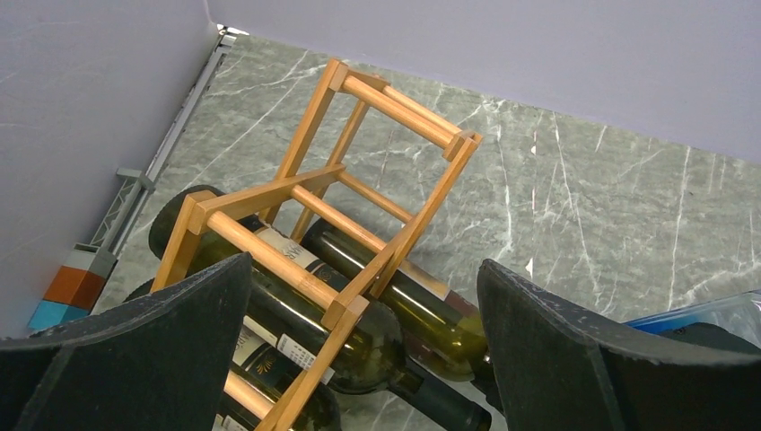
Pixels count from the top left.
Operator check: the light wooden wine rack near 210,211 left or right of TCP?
With respect to the fingers, the light wooden wine rack near 210,211 is located on the left.
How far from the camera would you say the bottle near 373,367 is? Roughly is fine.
The distance from the camera to the bottle near 373,367 is 28 centimeters.
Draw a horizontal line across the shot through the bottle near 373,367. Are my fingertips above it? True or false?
True.
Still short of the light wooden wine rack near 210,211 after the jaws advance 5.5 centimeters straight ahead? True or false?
true
